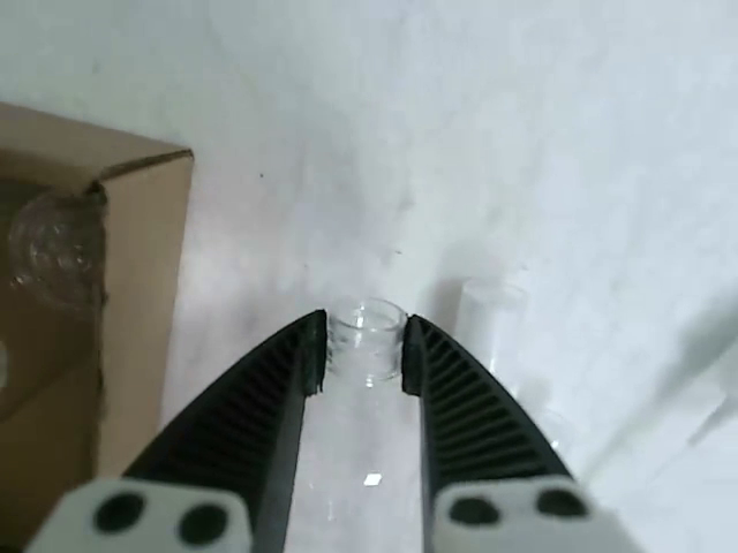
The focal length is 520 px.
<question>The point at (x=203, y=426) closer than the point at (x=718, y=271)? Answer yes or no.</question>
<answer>Yes.</answer>
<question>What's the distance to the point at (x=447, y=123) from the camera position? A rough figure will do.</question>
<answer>About 144 mm.</answer>
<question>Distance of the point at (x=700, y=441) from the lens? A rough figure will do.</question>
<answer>About 171 mm.</answer>
